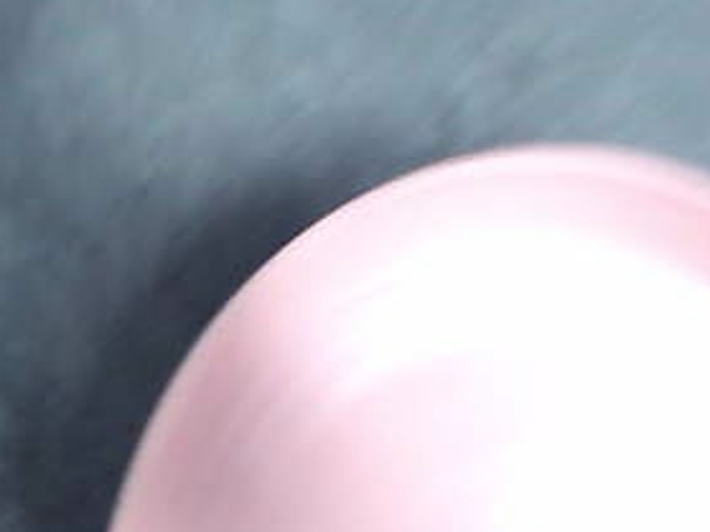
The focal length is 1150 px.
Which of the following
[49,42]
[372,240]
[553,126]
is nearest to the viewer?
[372,240]

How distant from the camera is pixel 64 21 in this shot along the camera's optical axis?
23.4 cm

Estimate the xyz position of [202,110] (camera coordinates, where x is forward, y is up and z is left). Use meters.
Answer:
(0.239, 0.031, 0.031)

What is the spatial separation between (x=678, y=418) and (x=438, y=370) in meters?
0.06

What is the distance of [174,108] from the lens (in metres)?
0.24

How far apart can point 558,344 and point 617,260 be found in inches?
0.83

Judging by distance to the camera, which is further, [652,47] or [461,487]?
[652,47]

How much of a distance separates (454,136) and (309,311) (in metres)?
0.07

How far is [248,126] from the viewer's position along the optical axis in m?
0.24

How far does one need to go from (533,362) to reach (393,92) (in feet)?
0.22

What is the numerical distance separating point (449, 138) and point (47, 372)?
10.2 centimetres

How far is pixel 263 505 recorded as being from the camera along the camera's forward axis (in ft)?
0.68

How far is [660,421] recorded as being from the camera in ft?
0.80

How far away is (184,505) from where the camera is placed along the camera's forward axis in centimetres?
19.1

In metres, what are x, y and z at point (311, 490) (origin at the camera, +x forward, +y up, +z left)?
(0.213, -0.042, 0.008)

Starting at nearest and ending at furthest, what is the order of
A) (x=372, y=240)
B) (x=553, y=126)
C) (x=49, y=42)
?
(x=372, y=240) → (x=49, y=42) → (x=553, y=126)

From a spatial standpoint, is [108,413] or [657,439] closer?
[108,413]

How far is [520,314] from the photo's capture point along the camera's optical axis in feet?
0.78

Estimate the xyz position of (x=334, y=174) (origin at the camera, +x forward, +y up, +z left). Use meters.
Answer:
(0.246, 0.019, 0.004)

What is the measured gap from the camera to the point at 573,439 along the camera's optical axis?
0.24 m

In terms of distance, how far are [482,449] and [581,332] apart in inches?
1.33

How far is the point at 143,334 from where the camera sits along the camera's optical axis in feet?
0.72

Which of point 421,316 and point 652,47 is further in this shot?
point 652,47
